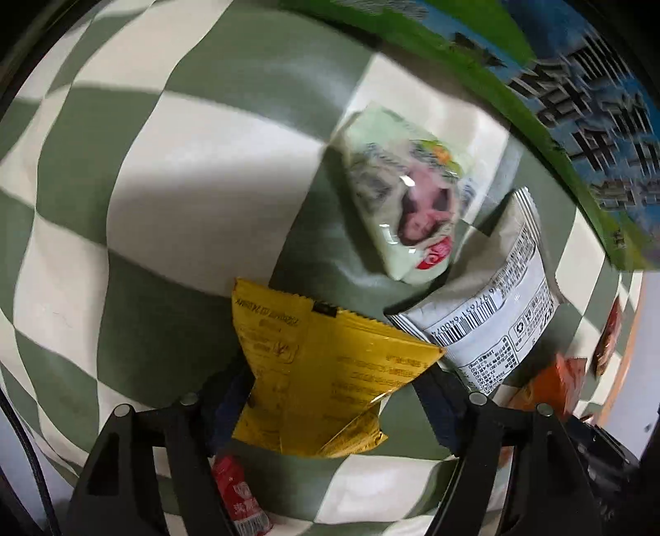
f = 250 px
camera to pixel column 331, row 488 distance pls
12.6 cm.
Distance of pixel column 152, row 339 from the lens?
9.0 cm.
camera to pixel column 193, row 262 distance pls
8.6 cm.
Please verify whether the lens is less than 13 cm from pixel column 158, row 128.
Yes.
